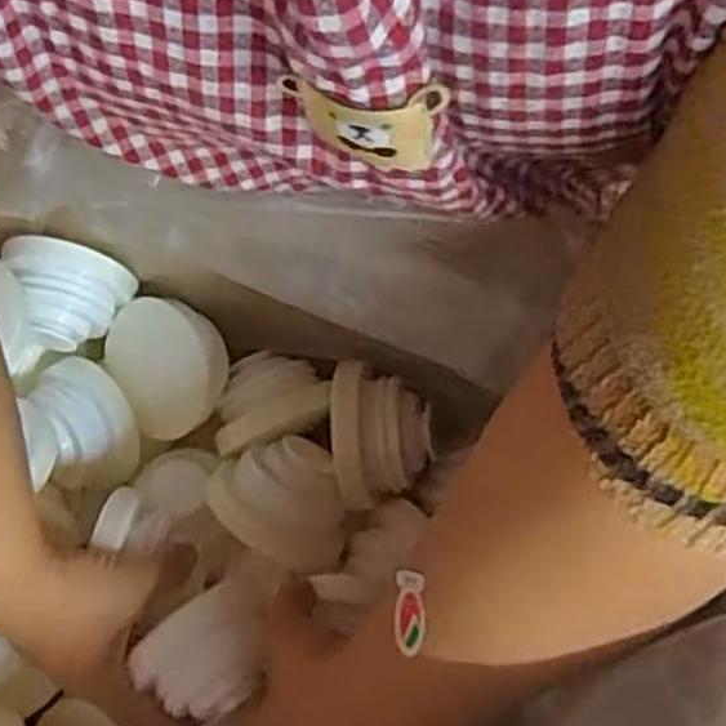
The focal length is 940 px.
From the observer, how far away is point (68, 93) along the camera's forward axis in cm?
29.6

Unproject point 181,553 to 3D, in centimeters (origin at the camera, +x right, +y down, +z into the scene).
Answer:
(-9.9, 10.3, 50.4)

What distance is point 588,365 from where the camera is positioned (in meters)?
0.29

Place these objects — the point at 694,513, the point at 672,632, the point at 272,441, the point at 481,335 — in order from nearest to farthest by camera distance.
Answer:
the point at 694,513
the point at 672,632
the point at 481,335
the point at 272,441

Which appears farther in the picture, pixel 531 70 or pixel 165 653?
pixel 165 653

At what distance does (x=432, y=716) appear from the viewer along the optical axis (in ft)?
1.20

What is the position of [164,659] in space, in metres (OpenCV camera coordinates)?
(-0.102, 0.151, 0.478)

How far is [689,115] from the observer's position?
246 millimetres

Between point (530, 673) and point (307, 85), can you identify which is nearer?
point (307, 85)

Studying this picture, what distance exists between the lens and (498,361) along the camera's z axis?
41.4 cm

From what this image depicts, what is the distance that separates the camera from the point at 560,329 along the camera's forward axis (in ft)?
1.02

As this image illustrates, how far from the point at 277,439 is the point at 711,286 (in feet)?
1.14

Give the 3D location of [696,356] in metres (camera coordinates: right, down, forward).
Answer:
(0.085, -0.002, 0.257)

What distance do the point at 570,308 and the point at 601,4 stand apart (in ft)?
0.35

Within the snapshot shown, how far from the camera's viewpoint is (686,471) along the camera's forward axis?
0.27 metres

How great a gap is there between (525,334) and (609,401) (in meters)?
0.12

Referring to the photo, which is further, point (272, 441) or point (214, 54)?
point (272, 441)

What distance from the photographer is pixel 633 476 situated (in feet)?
0.91

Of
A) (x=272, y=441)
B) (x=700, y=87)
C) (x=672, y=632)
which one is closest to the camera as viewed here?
(x=700, y=87)

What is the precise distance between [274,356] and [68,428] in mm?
137

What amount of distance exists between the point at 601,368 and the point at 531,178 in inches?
4.09

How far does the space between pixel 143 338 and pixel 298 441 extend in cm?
11.9

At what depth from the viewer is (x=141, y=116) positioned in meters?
0.30
